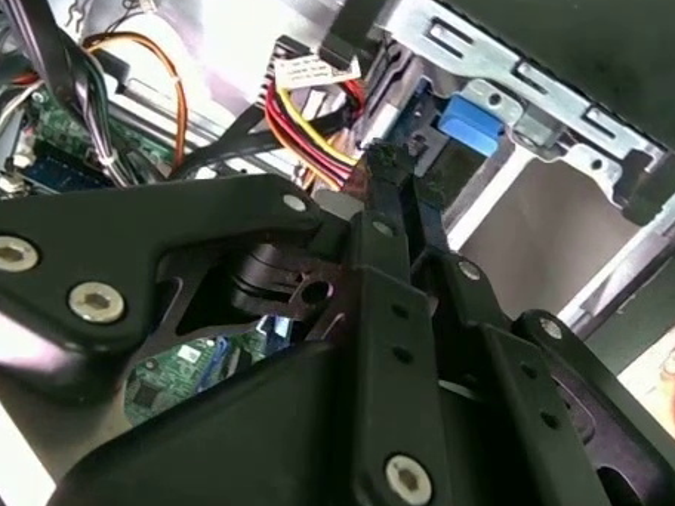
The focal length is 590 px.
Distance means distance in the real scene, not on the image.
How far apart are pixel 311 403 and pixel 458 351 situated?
3.9 cm

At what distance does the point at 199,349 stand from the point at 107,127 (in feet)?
0.622

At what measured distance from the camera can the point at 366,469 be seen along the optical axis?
62mm

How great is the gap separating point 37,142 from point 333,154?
0.754ft

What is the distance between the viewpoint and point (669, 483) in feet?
0.293

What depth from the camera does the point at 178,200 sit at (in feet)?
0.316

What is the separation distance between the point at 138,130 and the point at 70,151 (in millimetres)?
39

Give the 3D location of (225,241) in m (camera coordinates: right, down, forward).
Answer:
(-0.018, -0.002, 0.096)

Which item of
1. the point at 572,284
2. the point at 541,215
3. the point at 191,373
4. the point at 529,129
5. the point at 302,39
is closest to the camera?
the point at 529,129

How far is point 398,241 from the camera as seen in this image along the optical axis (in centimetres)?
12.2

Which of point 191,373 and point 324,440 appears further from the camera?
point 191,373

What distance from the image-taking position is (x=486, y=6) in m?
0.130

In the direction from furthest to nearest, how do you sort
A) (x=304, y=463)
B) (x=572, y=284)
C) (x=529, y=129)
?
(x=572, y=284) → (x=529, y=129) → (x=304, y=463)

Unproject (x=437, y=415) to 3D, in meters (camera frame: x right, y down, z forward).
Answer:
(0.013, 0.021, 0.075)

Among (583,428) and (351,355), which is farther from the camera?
(583,428)

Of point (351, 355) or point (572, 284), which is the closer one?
point (351, 355)

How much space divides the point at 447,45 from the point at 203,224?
0.261 feet

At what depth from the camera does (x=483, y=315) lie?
0.373ft

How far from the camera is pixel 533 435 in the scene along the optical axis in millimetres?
78

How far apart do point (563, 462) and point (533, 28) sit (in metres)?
0.097

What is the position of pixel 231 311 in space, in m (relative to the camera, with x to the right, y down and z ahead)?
(-0.020, 0.011, 0.113)

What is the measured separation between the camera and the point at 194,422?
68 millimetres

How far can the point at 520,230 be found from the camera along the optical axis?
10.97 inches
